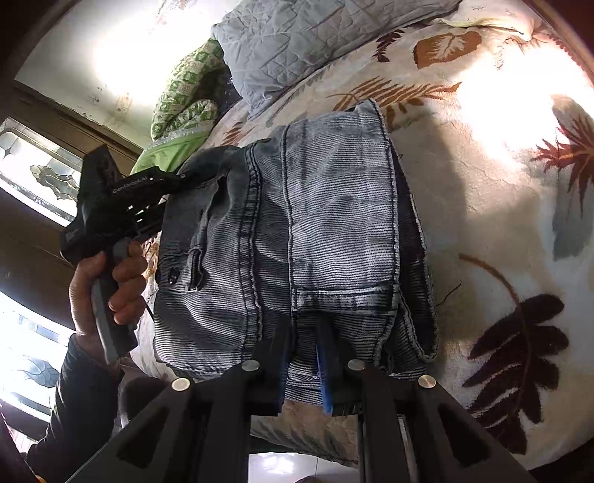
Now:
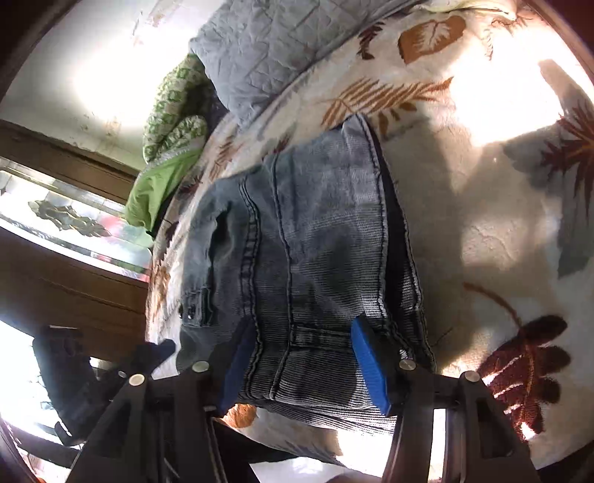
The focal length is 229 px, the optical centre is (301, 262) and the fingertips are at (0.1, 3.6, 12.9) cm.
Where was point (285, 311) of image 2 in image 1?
[285, 273]
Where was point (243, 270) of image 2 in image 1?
[242, 229]
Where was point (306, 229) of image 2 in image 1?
[313, 187]
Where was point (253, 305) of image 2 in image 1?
[251, 265]
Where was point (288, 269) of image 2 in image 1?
[289, 231]
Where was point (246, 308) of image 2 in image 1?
[243, 269]
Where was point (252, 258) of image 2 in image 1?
[252, 218]
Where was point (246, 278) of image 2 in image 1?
[245, 237]
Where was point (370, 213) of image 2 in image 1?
[380, 174]
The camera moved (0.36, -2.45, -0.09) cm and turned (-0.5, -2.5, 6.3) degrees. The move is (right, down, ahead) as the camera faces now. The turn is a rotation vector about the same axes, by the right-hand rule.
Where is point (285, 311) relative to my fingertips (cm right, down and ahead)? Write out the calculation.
Match in image 1: (285, 273)
Lens distortion: small
Without the rotation = (285, 273) rotated by (0.5, 2.5, -6.3) degrees = (296, 272)
Disparity in y = 272 - 311 = -39 px
Pixels from centre = 272 - 262 = 10 px
Depth = (focal length * move down - pixels from centre * move ahead) / disparity = (229 * (-2.45) - 10 * (-0.09)) / (-39) = (-561.05 - (-0.9)) / (-39) = -560.15 / (-39) = 14.4 cm
Right of the camera = (x - centre x) * depth / focal length = (285 - 301) * 14.4 / 229 = -1.0 cm
Down from the camera = (y - centre y) * depth / focal length = (311 - 262) * 14.4 / 229 = 3.1 cm
From the fingertips = (right, down, depth) - fingertips = (-1.0, 3.1, 14.4) - (0.1, 3.6, 12.9) = (-1.1, -0.5, 1.5) cm
Between the fingers? no
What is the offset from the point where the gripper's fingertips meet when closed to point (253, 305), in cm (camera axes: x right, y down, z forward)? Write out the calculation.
Match in image 1: (251, 265)
Lens distortion: small
Without the rotation = (251, 265) rotated by (0.5, 2.5, -6.3) degrees = (262, 268)
Disparity in y = 268 - 305 = -37 px
Pixels from centre = 268 - 262 = 6 px
Depth = (focal length * move down - pixels from centre * move ahead) / disparity = (229 * (-2.45) - 6 * (-0.09)) / (-37) = (-561.05 - (-0.54)) / (-37) = -560.51 / (-37) = 15.1 cm
Right of the camera ≈ -3.3 cm
Down from the camera ≈ 3.0 cm
From the fingertips = (right, down, depth) - fingertips = (-3.3, 3.0, 15.1) - (0.1, 3.6, 12.9) = (-3.4, -0.6, 2.2) cm
Between the fingers? no
